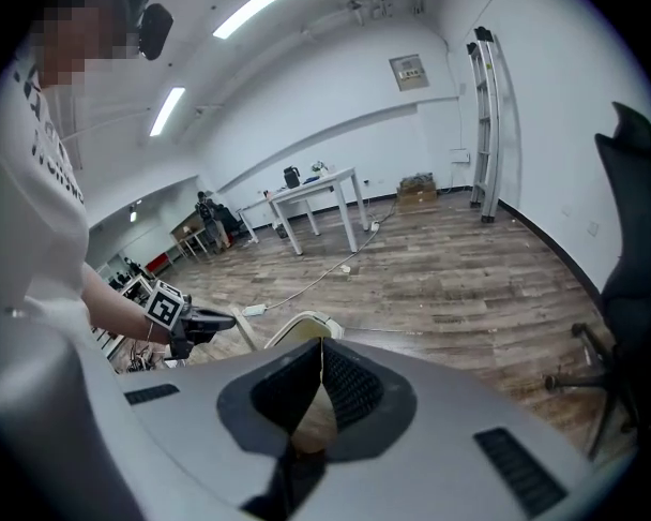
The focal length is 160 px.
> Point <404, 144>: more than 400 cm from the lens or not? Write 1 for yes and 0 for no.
0
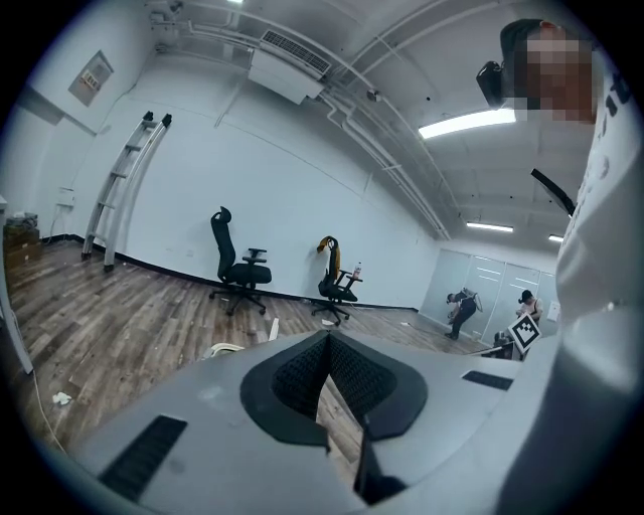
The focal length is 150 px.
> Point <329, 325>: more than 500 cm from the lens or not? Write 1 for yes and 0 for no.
0
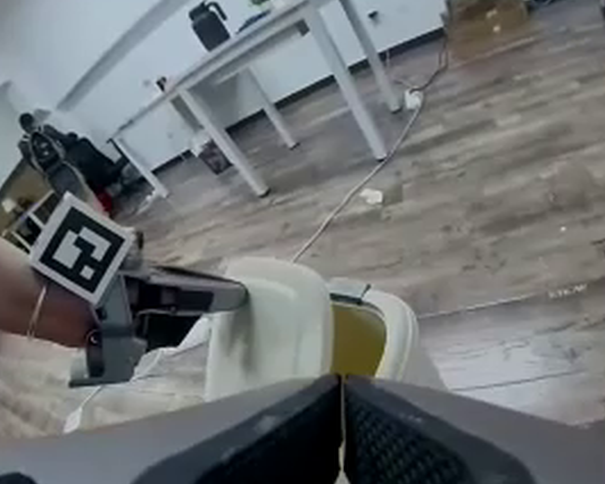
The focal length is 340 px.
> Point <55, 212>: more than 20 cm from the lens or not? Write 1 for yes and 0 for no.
1
